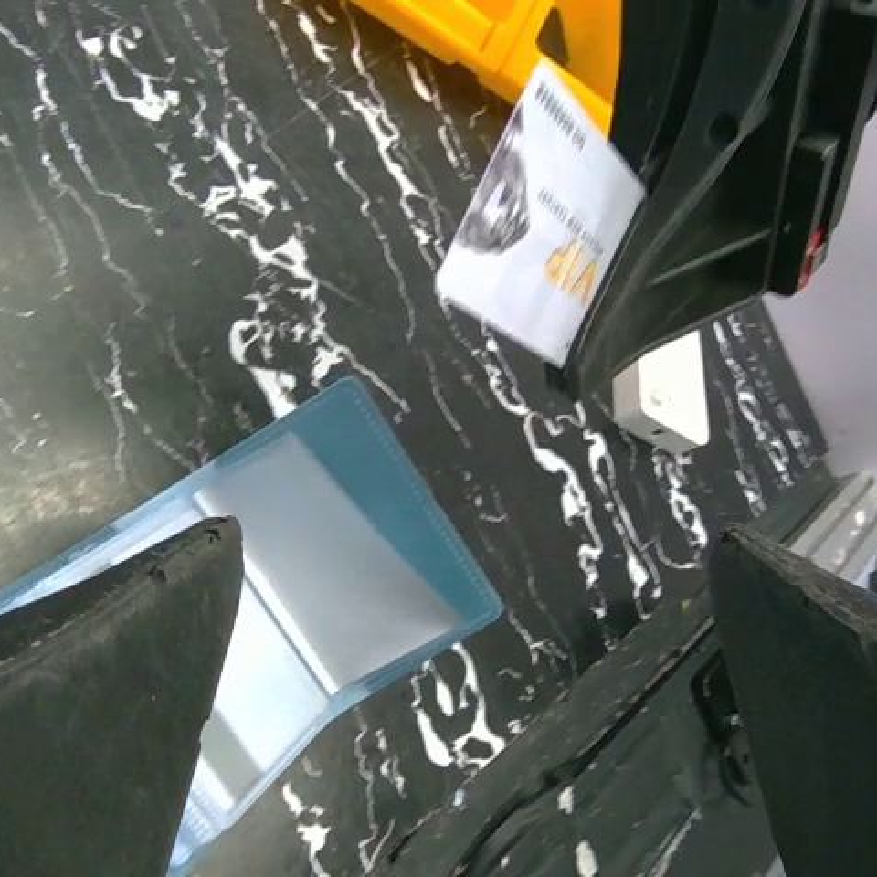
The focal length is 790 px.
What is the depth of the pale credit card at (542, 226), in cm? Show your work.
Physical size ≈ 5.4 cm
Edges: (493, 328), (593, 123)
Size in pixels = √((593 − 493)² + (328 − 123)²) = 228 px
Depth = focal length × physical size ÷ size in pixels = 790 × 5.4 ÷ 228 = 18.7 cm
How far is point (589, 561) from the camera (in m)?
0.433
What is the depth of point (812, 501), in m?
0.659
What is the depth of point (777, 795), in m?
0.116
